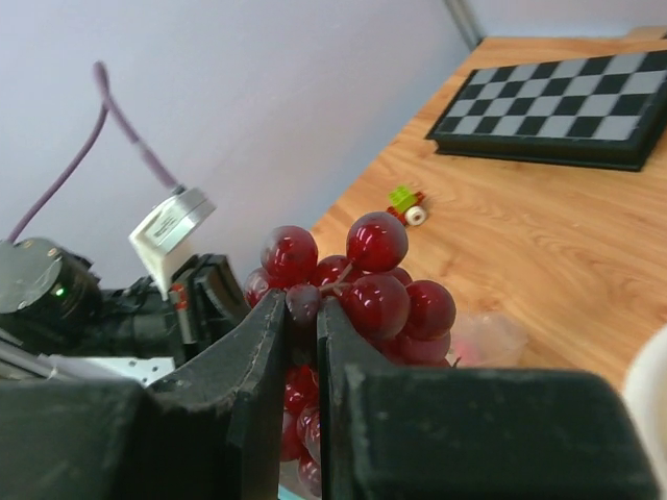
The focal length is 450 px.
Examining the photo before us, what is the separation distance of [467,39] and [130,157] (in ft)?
2.234

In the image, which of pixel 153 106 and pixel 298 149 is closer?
pixel 153 106

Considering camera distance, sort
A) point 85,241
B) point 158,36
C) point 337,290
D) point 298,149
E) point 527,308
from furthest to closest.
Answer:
point 298,149 > point 85,241 > point 158,36 > point 527,308 > point 337,290

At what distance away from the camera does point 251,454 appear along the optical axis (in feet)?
0.258

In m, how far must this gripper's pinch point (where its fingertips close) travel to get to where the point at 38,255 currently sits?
0.238

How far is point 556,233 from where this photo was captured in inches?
20.98

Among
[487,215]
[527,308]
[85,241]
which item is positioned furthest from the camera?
[85,241]

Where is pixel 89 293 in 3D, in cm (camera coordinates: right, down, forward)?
(-17.7, 3.1, 31.8)

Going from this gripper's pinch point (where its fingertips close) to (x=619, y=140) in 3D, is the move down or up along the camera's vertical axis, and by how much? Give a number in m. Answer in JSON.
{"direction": "up", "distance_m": 0.141}

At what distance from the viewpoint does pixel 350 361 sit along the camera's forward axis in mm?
87

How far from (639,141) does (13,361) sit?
3.143ft

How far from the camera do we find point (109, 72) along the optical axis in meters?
0.655

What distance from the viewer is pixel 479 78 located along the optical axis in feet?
2.420

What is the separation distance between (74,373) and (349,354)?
2.803ft

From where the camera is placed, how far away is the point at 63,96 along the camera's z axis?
64.0cm

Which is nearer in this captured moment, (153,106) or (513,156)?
(513,156)

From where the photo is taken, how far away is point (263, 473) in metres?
0.094

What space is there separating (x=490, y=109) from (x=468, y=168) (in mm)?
91

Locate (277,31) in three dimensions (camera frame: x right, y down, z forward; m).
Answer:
(-0.093, -0.364, 0.738)

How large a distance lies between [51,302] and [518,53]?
80.0cm

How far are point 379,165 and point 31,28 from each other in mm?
576

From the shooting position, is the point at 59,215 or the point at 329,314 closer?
the point at 329,314

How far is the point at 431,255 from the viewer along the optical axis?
2.074 ft

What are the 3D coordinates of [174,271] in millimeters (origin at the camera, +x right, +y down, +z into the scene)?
(-118, 16, 329)

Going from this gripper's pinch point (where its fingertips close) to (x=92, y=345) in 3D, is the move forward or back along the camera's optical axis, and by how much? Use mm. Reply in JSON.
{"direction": "forward", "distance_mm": 190}

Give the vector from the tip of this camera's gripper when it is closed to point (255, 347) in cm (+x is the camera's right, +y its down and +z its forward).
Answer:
(-0.7, 0.4, -5.4)

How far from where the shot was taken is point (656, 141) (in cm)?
51.5
